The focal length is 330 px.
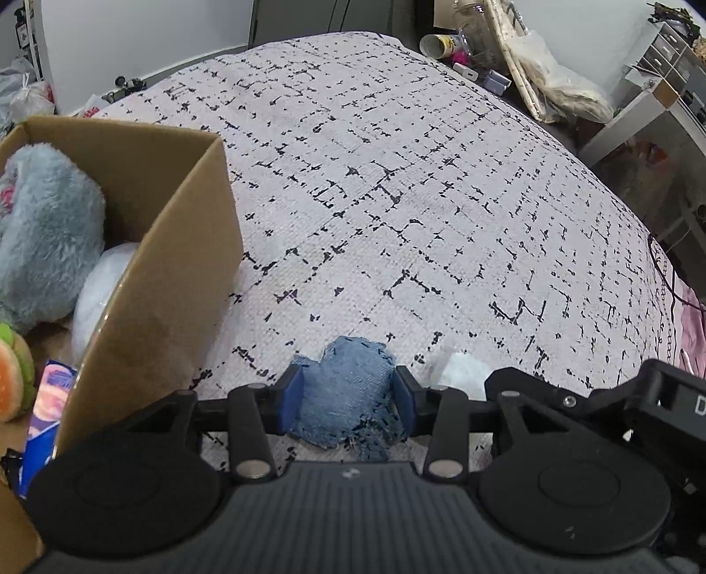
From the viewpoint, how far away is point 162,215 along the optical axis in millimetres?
85

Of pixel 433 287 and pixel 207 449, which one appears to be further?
pixel 433 287

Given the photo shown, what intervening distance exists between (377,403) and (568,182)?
38.1 centimetres

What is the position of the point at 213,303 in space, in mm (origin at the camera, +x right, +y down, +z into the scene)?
(-62, 4, 141)

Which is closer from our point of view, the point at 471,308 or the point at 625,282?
the point at 471,308

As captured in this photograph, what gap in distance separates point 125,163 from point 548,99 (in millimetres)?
730

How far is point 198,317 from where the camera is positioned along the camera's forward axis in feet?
0.417

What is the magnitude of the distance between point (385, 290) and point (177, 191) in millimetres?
134

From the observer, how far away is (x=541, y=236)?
0.871ft

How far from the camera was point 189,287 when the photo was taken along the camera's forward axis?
112mm

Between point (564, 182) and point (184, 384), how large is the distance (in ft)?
1.431

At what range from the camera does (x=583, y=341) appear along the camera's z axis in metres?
0.209

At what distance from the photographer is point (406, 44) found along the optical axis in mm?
528

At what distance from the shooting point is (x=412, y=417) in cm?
9.9

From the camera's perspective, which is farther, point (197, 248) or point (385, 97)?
point (385, 97)

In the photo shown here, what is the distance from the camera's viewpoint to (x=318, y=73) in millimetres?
317

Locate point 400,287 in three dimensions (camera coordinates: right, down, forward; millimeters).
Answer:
(31, -4, 201)

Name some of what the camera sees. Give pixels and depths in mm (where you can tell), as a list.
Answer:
- cardboard box [146, 309]: 85 mm
- burger plush [16, 380]
- grey plush toy [44, 221]
- blue packet [44, 411]
- bed [419, 199]: 245 mm
